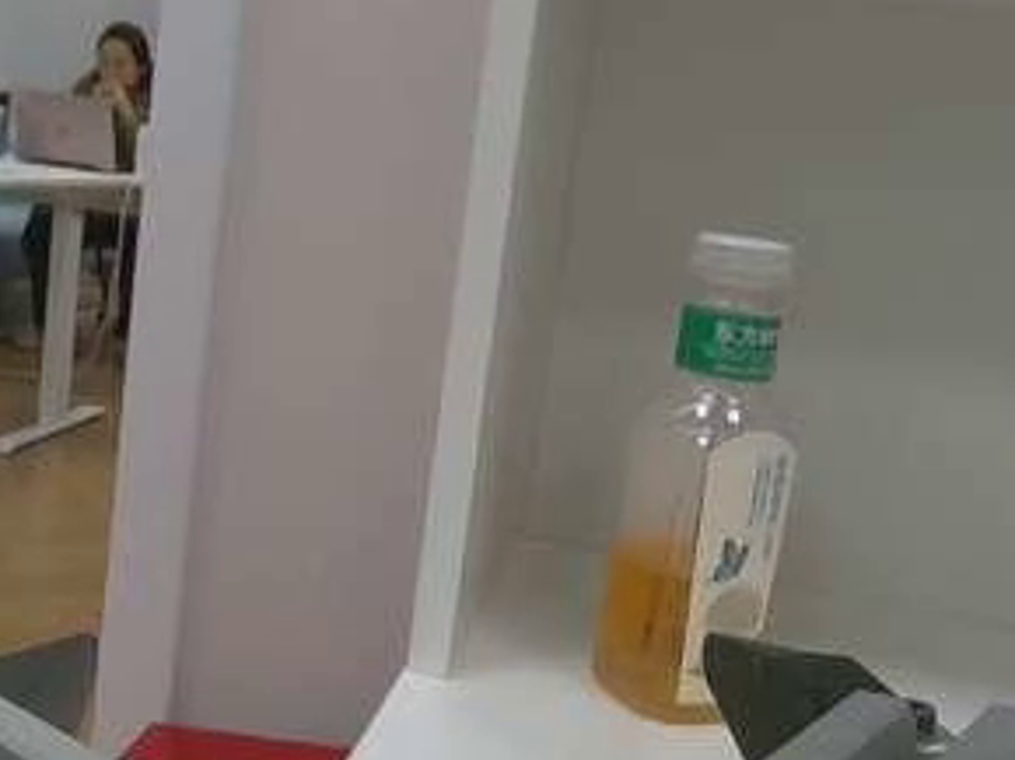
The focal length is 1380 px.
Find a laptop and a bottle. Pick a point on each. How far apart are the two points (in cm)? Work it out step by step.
Laptop: pixel (54, 127), depth: about 441.5 cm
Bottle: pixel (715, 471), depth: about 55.5 cm
Gap in the image plane: about 129.4 cm
Depth gap = 441.5 - 55.5 = 386.0 cm
Straight-line distance = sqrt(gap in the image plane^2 + depth gap^2) = sqrt(129.4^2 + 386.0^2) = 407.1 cm
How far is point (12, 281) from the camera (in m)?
4.985
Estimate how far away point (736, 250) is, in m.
0.558
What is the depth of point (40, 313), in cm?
500.2
